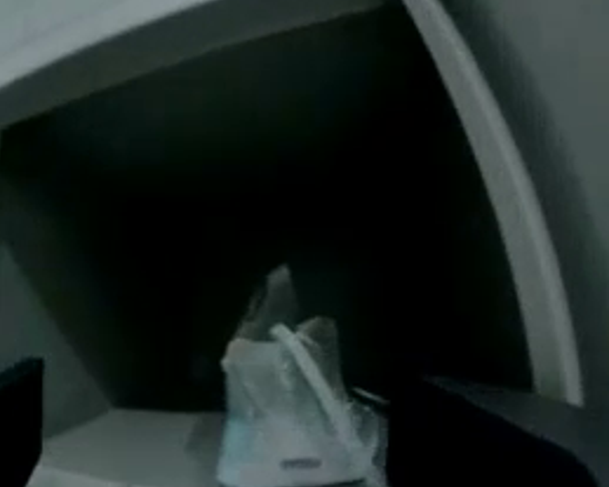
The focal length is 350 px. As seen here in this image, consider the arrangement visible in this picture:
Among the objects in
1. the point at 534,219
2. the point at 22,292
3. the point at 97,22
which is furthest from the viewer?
the point at 22,292

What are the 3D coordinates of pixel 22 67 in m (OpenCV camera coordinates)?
(-0.150, -0.096, 0.137)

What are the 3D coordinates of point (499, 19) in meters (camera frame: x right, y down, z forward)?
(0.065, -0.066, 0.097)

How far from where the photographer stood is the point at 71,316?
0.719ft

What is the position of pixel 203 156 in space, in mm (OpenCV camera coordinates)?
(-71, -62, 240)

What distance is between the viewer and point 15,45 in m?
0.143

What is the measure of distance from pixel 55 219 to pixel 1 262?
57mm

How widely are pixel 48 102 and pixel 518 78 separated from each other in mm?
214

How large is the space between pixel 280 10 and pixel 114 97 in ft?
0.331

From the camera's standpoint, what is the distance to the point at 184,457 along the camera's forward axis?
0.580 ft

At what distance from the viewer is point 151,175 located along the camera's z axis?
0.825 feet

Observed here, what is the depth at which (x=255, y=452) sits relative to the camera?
0.467ft

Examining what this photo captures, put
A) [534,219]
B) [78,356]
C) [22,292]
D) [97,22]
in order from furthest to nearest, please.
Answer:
[78,356] → [22,292] → [97,22] → [534,219]

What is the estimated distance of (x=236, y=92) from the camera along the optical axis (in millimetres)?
182

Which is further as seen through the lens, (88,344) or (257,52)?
(88,344)

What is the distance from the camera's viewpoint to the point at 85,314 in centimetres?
23.4

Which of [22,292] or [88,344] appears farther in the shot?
[88,344]

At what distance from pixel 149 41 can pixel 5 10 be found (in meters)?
0.149

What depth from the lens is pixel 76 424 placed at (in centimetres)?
21.3

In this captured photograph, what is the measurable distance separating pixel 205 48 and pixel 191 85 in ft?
0.090

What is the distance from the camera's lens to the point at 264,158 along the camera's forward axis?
0.840 feet

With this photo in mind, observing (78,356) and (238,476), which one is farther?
(78,356)

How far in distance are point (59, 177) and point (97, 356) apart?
0.144 m
